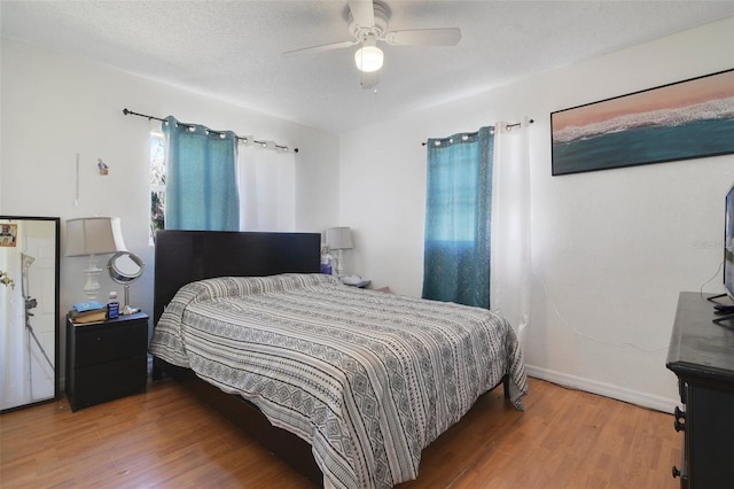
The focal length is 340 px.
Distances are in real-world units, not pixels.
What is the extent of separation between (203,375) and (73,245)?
1387mm

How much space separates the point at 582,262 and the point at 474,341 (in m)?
1.37

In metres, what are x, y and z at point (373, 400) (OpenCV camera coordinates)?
(0.03, 0.67, 1.45)

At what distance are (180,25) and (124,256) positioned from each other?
70.0 inches

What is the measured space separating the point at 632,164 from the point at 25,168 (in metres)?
4.47

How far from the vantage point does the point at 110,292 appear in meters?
2.82

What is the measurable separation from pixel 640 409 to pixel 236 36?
3.90 m

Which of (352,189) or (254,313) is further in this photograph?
(352,189)

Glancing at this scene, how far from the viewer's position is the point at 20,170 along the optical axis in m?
2.44

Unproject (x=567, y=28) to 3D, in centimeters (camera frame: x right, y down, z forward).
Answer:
(136, -147, 230)

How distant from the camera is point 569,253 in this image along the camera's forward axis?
9.27 ft

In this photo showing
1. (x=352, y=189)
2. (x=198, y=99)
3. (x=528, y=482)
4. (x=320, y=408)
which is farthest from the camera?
(x=352, y=189)

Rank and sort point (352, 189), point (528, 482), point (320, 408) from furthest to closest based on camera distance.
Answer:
point (352, 189) > point (528, 482) > point (320, 408)

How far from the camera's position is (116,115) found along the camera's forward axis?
2.86 metres

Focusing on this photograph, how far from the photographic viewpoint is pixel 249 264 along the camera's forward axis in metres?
3.41

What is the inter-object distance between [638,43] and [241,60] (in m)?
3.00

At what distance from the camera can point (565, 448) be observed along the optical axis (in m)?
1.95

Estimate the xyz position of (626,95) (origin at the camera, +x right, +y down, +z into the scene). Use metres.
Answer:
(1.95, -1.12, 2.54)

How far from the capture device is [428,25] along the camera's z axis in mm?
2281

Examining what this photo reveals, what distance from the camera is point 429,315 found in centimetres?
226

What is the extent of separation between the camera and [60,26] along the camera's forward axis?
227cm

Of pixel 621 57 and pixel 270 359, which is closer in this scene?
pixel 270 359

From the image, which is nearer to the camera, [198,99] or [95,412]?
[95,412]
